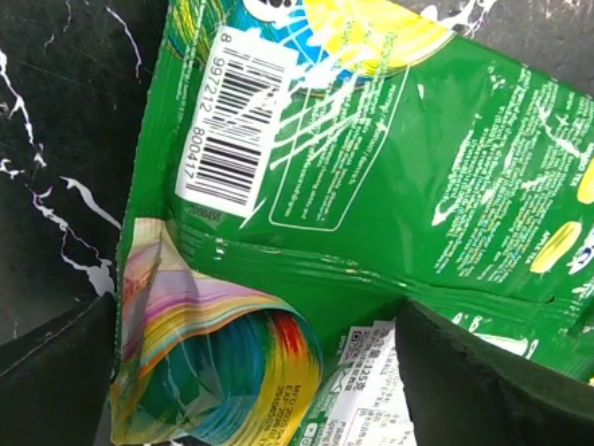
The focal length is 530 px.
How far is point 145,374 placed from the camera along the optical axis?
0.128 m

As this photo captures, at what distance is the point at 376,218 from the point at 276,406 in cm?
5.5

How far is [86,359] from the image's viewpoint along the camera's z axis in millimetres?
120

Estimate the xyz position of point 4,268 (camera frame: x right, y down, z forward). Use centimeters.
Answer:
(-7.6, 1.2, 13.2)

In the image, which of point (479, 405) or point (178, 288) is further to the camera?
point (178, 288)

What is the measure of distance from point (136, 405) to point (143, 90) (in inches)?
3.09

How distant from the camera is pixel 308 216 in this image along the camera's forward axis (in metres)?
0.123

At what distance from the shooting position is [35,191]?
0.125 m

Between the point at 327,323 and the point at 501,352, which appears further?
the point at 327,323

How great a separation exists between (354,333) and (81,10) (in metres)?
0.102

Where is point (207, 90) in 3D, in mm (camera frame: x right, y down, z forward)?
(-19, -27, 109)

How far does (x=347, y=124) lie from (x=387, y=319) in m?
0.056

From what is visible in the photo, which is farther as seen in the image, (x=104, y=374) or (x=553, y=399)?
(x=104, y=374)

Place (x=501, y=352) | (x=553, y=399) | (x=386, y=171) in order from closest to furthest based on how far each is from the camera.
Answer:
(x=553, y=399) < (x=501, y=352) < (x=386, y=171)

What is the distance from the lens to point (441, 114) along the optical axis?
0.128 m

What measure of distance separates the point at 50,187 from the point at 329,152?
0.069m

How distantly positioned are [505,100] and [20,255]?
12.9 centimetres

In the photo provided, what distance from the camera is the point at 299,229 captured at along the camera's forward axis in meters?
0.123

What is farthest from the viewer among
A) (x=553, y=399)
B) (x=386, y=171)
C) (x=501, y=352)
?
(x=386, y=171)

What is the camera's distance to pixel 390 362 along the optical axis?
5.98 inches

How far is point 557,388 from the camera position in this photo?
0.085 meters

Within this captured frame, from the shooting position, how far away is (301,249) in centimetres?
12.5

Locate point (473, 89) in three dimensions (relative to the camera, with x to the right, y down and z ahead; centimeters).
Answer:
(4.2, -3.2, 13.0)
